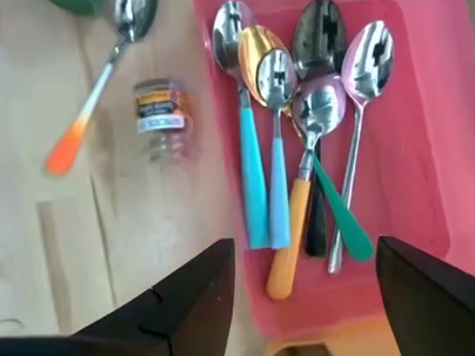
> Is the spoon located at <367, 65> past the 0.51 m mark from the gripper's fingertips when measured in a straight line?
No.
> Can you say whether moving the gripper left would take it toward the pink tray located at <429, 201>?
No.
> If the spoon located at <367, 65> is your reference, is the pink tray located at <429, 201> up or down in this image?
Down.
